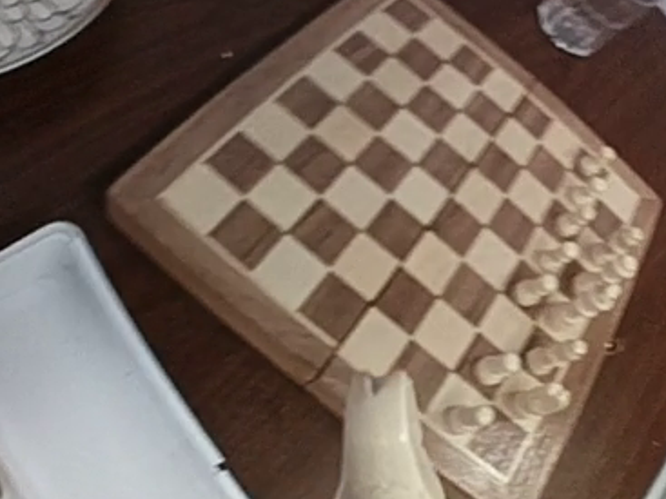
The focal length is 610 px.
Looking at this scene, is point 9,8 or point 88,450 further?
point 9,8

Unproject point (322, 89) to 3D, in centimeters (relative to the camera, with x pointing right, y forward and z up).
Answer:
(-0.7, 36.8, 9.8)

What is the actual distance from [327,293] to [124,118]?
0.160 meters

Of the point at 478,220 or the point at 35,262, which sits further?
the point at 478,220

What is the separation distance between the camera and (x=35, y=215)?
0.308 m

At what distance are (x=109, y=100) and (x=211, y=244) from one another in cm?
11.9

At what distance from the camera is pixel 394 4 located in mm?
419

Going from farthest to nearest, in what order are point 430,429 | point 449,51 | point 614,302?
point 449,51
point 614,302
point 430,429

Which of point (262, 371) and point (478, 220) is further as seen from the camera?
point (478, 220)

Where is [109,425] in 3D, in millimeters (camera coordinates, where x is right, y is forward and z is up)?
(-110, 280, -86)

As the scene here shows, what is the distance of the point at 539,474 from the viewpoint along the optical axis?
317 millimetres

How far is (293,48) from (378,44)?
62mm

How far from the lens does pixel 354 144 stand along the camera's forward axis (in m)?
0.359

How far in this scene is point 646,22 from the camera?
1.922 ft

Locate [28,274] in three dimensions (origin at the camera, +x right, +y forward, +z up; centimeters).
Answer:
(-15.2, 28.0, -1.4)

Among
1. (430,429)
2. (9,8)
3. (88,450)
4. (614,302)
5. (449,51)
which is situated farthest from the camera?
(449,51)

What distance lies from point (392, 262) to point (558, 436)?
0.466 ft

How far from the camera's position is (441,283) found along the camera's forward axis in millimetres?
342

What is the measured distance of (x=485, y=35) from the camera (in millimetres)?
477

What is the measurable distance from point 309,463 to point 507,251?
0.174m

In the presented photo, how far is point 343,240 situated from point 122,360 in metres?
0.134

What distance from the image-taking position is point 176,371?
0.304m

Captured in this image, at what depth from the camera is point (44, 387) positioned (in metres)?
0.275
